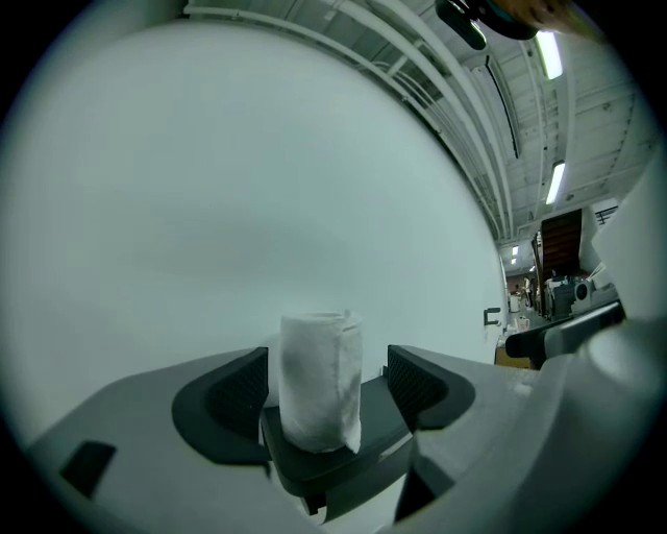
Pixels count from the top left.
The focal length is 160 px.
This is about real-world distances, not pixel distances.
| Distance (pixel (282, 355), pixel (348, 250)) | 167 mm |
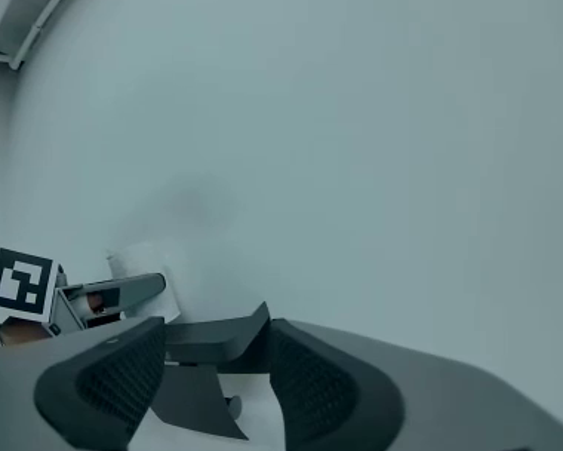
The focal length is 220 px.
| Distance (pixel (190, 395), pixel (317, 91)) | 382 mm |
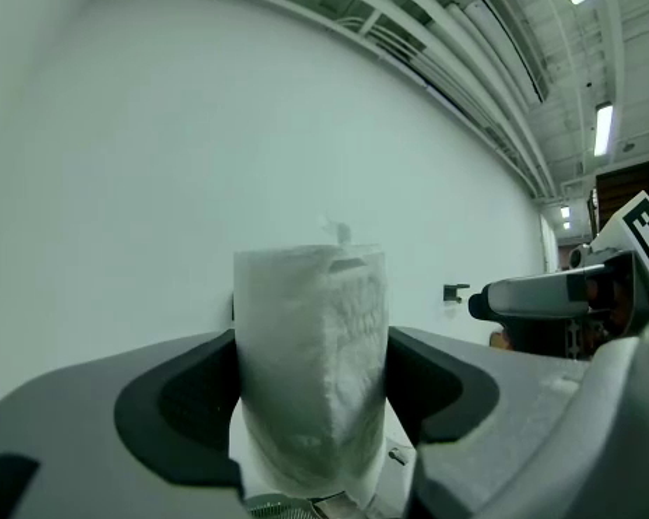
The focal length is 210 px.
| Distance (pixel (214, 81), pixel (437, 129)) | 1549 mm |
